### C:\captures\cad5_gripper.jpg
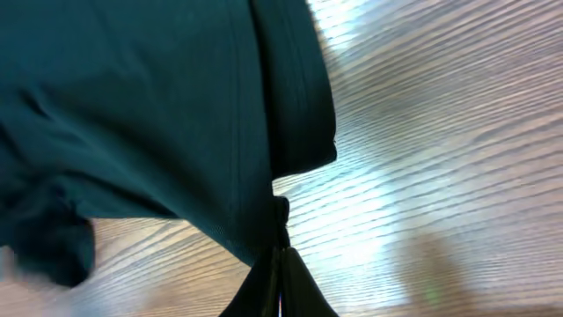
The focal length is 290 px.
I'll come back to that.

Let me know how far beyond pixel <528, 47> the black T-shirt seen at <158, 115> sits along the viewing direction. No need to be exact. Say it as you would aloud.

Eight centimetres

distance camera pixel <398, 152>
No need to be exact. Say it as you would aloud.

Twenty-two centimetres

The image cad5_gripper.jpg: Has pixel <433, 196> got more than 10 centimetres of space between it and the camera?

Yes

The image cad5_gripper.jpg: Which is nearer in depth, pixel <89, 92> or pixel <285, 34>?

Pixel <285, 34>

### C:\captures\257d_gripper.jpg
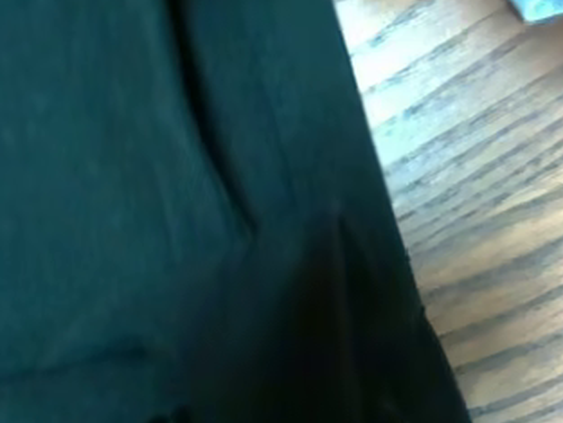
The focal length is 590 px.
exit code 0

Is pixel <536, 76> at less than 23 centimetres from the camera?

Yes

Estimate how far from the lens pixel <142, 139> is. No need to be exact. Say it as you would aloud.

Fourteen centimetres

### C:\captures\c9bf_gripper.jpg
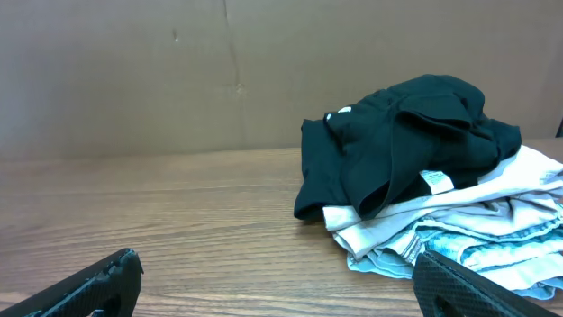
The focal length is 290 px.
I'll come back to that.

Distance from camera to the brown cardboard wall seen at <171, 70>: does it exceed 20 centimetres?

Yes

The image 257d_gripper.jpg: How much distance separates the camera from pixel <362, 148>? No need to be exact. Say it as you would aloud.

Thirteen centimetres

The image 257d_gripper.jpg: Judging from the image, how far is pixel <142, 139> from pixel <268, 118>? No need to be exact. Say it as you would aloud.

Three centimetres

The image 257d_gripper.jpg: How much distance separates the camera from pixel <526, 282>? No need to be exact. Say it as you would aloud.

Thirteen centimetres

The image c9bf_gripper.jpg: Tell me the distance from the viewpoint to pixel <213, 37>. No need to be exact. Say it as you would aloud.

Fifty-four centimetres

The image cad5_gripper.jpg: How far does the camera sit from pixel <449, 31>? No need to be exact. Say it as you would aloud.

Eighteen centimetres

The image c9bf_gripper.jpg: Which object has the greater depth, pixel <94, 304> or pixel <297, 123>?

Pixel <297, 123>

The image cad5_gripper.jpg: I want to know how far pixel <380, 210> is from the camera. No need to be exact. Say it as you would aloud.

Twenty-five centimetres

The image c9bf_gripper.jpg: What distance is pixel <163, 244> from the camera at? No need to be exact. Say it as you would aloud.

Thirty-eight centimetres

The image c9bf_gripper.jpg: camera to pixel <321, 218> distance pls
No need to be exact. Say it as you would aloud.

Forty-one centimetres

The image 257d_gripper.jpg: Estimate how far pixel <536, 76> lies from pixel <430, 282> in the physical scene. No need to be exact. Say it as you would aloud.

Five centimetres

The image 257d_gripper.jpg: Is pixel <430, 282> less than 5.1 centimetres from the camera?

No

